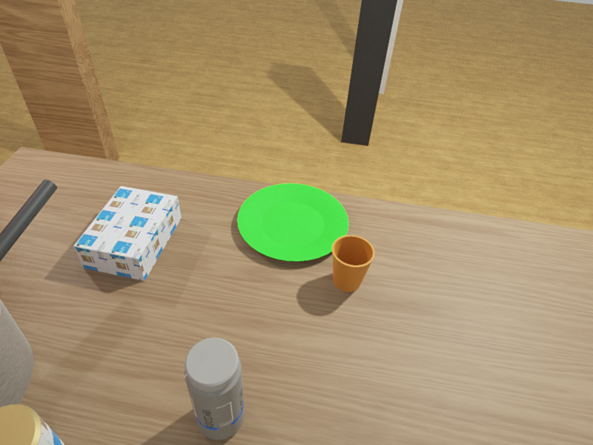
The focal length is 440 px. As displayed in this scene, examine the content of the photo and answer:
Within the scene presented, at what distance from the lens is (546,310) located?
0.708m

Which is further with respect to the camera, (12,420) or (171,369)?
(171,369)

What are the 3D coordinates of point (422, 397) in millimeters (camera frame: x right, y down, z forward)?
(172, 237, 594)

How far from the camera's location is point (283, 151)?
2.208 metres

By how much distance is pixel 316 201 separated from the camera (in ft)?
2.801

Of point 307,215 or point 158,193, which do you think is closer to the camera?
point 158,193

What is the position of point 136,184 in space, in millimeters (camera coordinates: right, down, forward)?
(-322, -77, 877)

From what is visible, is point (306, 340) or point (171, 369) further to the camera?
point (306, 340)

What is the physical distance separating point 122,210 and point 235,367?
0.408 meters

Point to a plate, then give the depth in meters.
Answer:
(292,222), 0.817 meters

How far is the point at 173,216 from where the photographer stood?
77.5cm

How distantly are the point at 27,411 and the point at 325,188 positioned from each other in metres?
1.664

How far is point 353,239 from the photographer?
2.303 feet

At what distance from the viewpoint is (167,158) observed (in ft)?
6.952

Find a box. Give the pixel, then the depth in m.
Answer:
[129,233], 0.707 m

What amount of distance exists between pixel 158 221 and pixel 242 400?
13.55 inches

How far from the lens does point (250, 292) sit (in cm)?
70.2

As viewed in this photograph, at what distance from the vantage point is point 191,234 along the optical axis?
0.786 meters

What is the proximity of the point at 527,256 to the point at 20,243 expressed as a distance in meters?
0.893

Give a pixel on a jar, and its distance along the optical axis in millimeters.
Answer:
(216, 387), 444 millimeters

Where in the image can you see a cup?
(350, 255)
